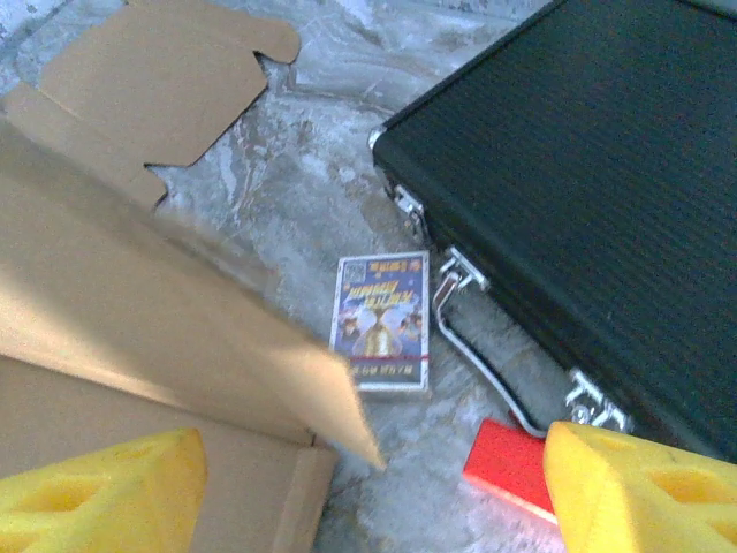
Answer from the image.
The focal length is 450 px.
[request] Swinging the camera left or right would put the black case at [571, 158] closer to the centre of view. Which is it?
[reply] right
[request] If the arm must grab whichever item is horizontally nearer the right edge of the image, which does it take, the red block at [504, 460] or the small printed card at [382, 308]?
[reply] the red block
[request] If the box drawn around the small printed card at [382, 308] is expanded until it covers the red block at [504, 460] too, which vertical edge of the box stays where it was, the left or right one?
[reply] left
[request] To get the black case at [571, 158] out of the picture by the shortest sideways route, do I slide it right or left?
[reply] right
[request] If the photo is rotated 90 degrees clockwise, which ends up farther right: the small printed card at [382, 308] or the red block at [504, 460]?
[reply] the small printed card
